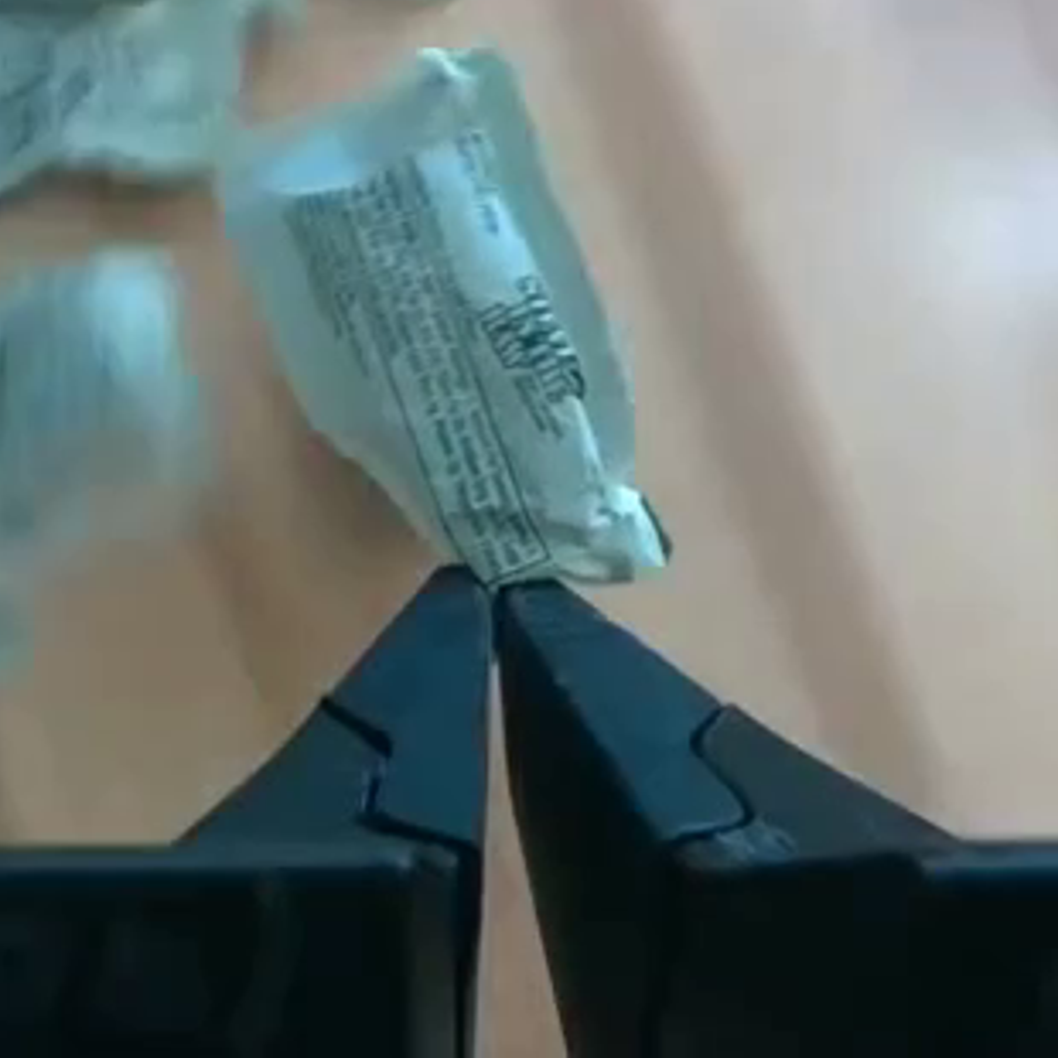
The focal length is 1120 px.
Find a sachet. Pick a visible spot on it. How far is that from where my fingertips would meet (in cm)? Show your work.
Where the fingertips would meet: pixel (518, 627), depth ≈ 10.9 cm
Sachet: pixel (551, 534), depth ≈ 10.4 cm
Forward = object depth - fingertip depth = 10.4 - 10.9 = -0.5 cm
Right of the fingertips ≈ 0.3 cm
Down from the fingertips ≈ -1.0 cm
Total distance = √(forward² + right² + down²) = √((-0.5)² + 0.3² + (-1.0)²) = 1.2 cm
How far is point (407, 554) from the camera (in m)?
0.157
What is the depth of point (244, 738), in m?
0.146
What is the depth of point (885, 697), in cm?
17.3
